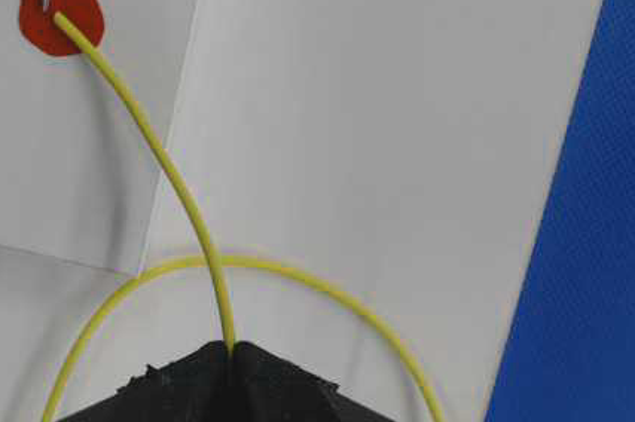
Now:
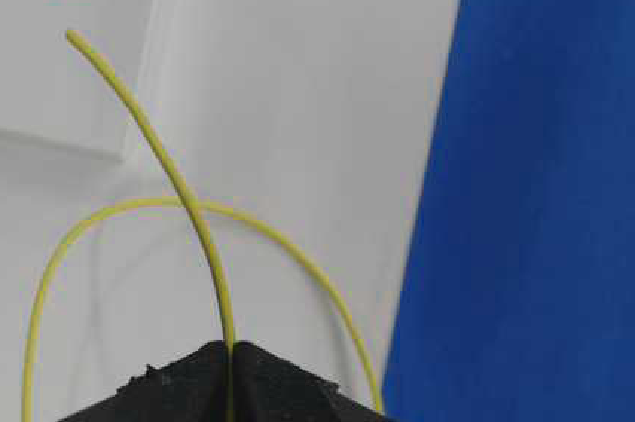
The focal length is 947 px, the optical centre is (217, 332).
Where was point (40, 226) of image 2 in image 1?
[44, 331]
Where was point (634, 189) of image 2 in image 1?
out of view
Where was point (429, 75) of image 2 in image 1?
[558, 130]
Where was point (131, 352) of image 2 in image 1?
out of view
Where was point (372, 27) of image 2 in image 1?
[488, 67]
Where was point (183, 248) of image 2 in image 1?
hidden
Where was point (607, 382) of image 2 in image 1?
out of view
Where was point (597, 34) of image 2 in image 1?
out of view
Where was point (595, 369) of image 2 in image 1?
out of view
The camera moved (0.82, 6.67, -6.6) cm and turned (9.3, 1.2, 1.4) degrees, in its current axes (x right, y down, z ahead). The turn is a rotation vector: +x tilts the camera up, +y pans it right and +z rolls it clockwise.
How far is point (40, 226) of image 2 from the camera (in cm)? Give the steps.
In image 1: (44, 331)
Lens distortion: small
Without the rotation = (44, 331) rotated by (-9.3, -1.2, -1.4) degrees = (23, 491)
Disparity in y = 491 − 226 = 265 px
Pixels from centre = 491 − 332 = 159 px
Depth = (focal length × move down − pixels from centre × move ahead) ÷ disparity = (947 × 6.67 − 159 × (-6.6)) ÷ 265 = (6316.49 − (-1049.4)) ÷ 265 = 7365.89 ÷ 265 = 27.8 cm
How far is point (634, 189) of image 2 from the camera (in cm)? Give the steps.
In image 1: out of view, so can't triangulate
Depth by eye ≈ 29.9 cm
